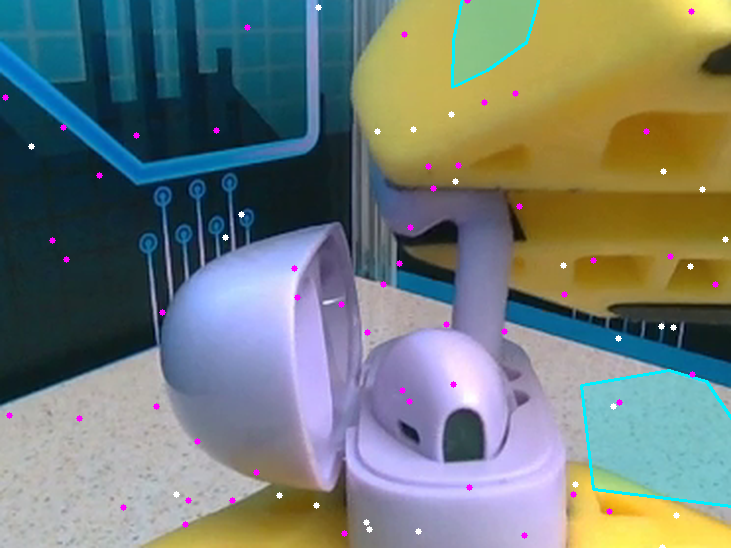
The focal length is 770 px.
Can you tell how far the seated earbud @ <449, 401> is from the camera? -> Around 2.5 in
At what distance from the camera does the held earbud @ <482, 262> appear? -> Around 3.2 in
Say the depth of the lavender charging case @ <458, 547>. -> Around 2.4 in
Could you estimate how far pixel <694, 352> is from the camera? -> Around 26.9 in
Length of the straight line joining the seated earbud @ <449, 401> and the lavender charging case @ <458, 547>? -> Around 0.4 in
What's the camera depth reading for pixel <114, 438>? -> Around 21.9 in
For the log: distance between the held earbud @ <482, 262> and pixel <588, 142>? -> Around 0.8 in
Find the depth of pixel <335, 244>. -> Around 3.4 in
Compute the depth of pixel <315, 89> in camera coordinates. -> Around 31.5 in
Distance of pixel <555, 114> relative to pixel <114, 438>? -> Around 21.4 in
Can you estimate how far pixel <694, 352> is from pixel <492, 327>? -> Around 26.5 in
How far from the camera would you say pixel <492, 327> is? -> Around 3.1 in
